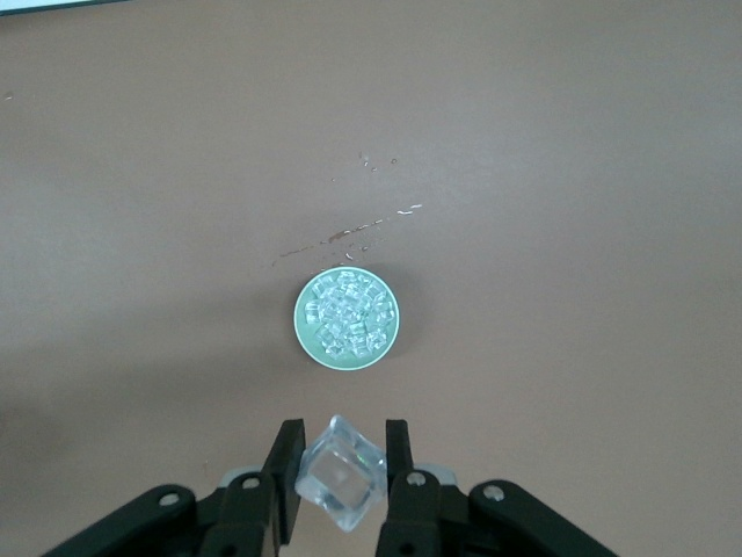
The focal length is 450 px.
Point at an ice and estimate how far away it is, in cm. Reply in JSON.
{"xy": [341, 478], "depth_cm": 14.6}
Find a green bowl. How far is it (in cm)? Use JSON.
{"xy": [346, 362], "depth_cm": 58.9}
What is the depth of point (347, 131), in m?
0.593
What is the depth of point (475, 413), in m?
0.640
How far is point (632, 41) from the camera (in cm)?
58.2
